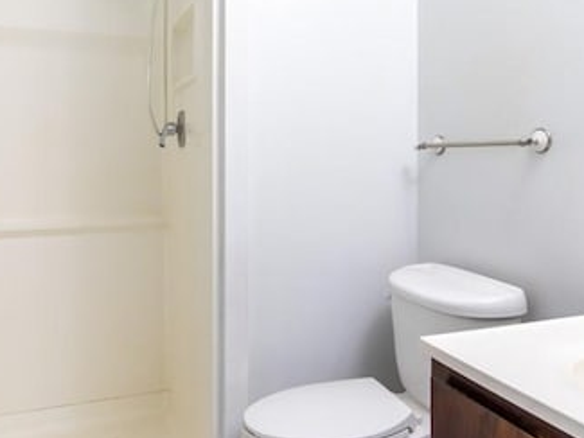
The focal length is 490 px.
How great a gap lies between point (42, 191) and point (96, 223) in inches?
10.7

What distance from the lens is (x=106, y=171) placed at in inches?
89.2

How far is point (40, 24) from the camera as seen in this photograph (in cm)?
207

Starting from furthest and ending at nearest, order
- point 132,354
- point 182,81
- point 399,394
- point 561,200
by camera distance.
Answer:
point 132,354, point 182,81, point 399,394, point 561,200

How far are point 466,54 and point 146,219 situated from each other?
61.8 inches

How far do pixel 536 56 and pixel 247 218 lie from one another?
92cm

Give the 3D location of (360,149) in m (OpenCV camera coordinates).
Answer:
(0.23, -0.24, 1.65)

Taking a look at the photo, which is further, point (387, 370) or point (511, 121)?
point (387, 370)

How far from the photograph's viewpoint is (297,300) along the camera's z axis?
162 centimetres

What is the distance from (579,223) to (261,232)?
0.87m

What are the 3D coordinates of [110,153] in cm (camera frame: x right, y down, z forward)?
(-85, -31, 226)

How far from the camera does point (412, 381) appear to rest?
146 cm

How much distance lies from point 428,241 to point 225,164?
2.44 ft

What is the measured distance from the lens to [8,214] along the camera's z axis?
7.02ft

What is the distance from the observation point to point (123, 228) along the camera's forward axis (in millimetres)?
2276

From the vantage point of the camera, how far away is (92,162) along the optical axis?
7.35ft

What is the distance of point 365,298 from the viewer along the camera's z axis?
5.59 ft

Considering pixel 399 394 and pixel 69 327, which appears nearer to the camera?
pixel 399 394

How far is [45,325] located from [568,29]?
2239 mm

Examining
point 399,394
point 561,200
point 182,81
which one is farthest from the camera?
point 182,81

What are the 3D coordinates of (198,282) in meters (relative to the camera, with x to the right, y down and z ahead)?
(-0.32, 0.21, 1.70)

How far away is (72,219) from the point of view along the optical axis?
2.23 m
